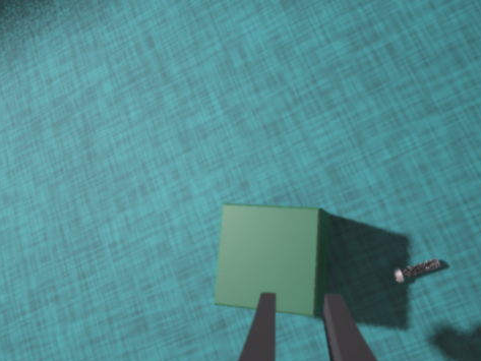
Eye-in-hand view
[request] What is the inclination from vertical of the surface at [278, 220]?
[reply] 90 degrees.
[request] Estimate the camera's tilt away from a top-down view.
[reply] 21 degrees.
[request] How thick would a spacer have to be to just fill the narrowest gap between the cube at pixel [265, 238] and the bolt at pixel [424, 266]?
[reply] 3.5 cm.
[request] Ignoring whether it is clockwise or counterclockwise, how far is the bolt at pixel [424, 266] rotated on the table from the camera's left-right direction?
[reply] 19 degrees.
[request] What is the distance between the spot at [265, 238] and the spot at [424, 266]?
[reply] 8.6 cm.
